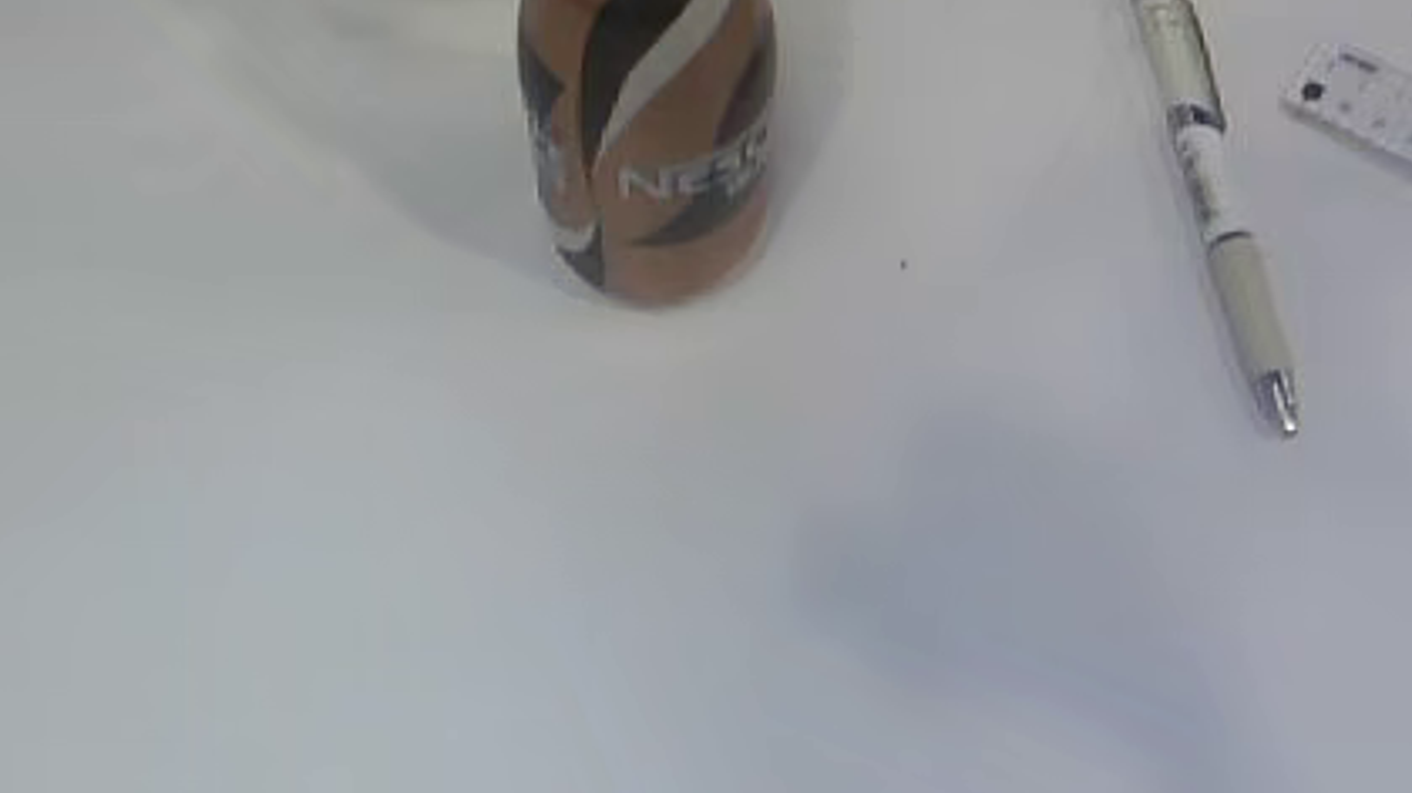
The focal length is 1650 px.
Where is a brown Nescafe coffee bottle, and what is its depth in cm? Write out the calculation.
Position in the image: (643, 8)
Edges: (519, 40), (771, 40)
Apparent span = 771 - 519 = 252 px
Actual span ~ 5.1 cm
Depth = focal length * actual span / apparent span = 1650 * 5.1 / 252 = 33.4 cm
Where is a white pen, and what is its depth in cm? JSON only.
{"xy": [1174, 35], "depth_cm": 44.9}
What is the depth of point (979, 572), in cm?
40.2
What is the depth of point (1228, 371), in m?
0.423
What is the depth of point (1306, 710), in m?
0.393
